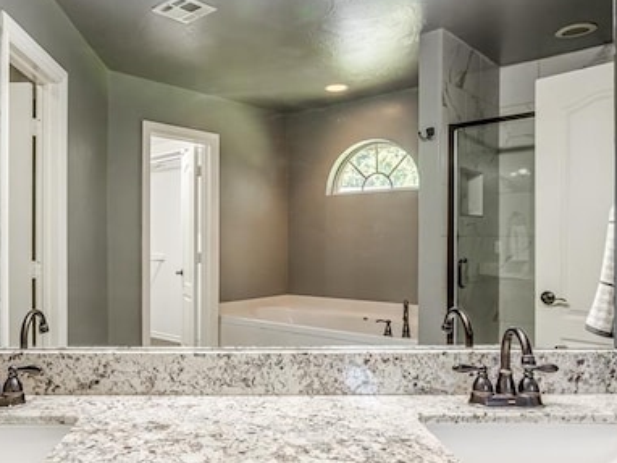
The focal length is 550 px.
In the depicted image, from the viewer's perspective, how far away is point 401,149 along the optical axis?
5.28ft

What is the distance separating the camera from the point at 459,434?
129 centimetres

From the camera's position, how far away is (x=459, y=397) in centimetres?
145

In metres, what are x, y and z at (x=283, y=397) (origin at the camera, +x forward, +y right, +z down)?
(1.40, -0.07, 0.43)

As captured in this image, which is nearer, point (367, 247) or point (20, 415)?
point (20, 415)

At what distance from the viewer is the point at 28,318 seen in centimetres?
143

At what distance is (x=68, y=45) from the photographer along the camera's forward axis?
1.56 meters

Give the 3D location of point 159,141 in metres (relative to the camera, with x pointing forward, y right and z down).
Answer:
(1.58, -0.44, -0.26)

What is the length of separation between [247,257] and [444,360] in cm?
61

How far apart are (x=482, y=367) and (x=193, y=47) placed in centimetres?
115

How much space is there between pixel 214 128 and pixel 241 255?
379 mm

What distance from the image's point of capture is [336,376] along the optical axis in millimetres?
1450

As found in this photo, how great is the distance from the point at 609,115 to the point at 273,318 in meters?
1.04

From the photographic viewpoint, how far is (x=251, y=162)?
1625mm

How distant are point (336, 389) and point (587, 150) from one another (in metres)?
0.92

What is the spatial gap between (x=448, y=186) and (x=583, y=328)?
52cm

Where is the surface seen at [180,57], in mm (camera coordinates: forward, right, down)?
(1577, -370, -494)

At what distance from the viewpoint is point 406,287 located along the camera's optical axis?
1.57 metres

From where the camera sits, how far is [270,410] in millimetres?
1273

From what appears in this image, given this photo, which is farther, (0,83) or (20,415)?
(0,83)
